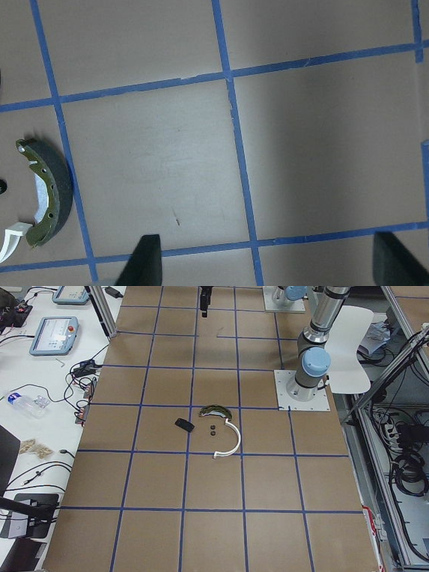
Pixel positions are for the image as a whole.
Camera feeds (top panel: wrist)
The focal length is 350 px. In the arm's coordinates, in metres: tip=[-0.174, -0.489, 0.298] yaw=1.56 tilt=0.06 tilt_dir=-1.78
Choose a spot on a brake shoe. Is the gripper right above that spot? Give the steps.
Brake shoe: at (48, 198)
Where the gripper would land: (262, 135)
Gap right in the picture ~ -0.296 m
Gap up in the picture ~ -0.082 m
Picture right, in the arm's axes = (cos(yaw), sin(yaw)) = (cos(1.56), sin(1.56)) = (0.011, 1.000)
Picture up, in the arm's axes = (-sin(yaw), cos(yaw)) = (-1.000, 0.011)
Move = gap right * picture right + gap up * picture up = -0.296 * (0.011, 1.000) + (-0.082) * (-1.000, 0.011) = (0.079, -0.297) m
Target = tip + move = (-0.174, -0.489) + (0.079, -0.297) = (-0.095, -0.786) m
Length of the move = sqrt(0.079**2 + (-0.297)**2) = 0.307 m
Lined up (within 0.02 m)? 0.307 >= 0.02, so no
